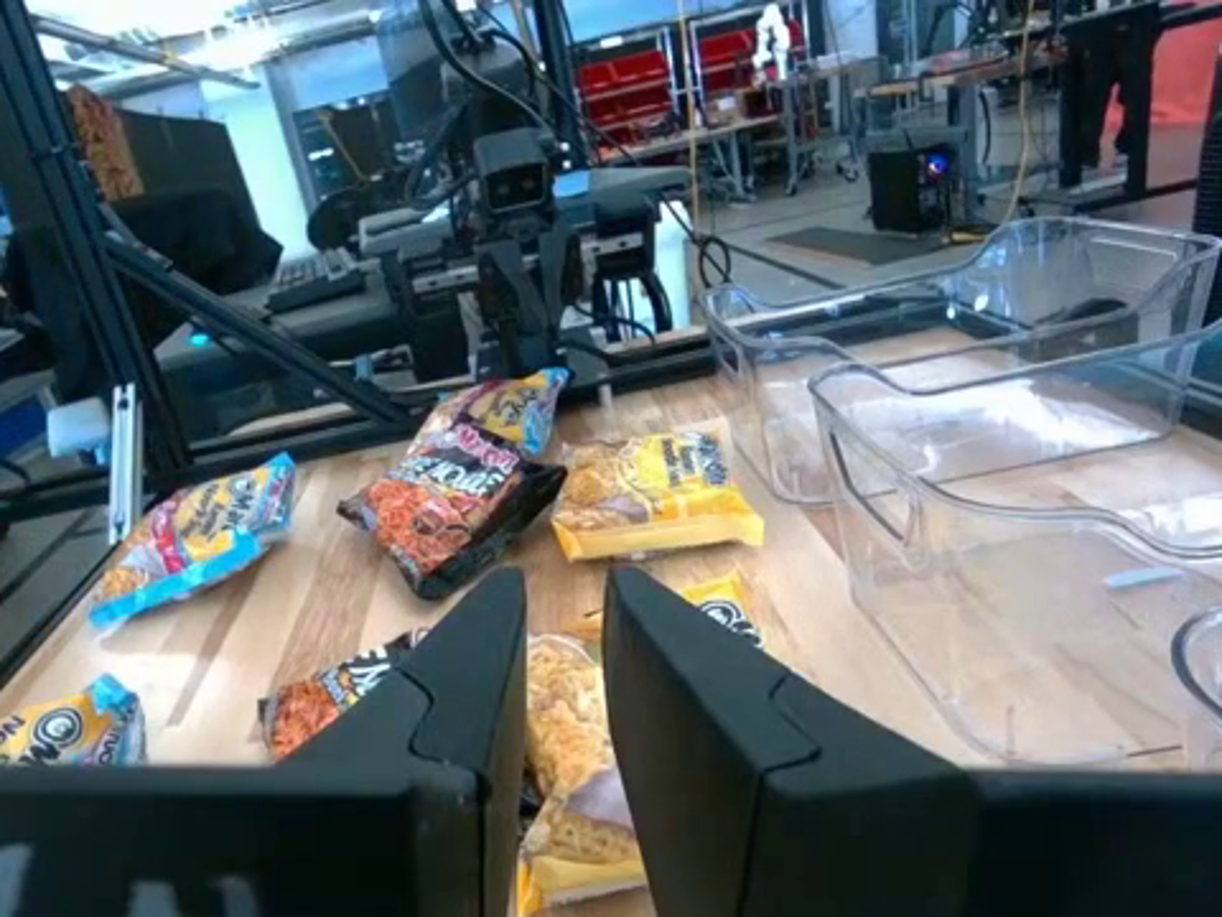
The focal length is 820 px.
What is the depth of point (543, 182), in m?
0.59
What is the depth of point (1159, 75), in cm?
392.8
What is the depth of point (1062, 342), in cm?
57.9
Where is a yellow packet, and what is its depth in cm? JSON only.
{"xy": [650, 497], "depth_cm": 47.3}
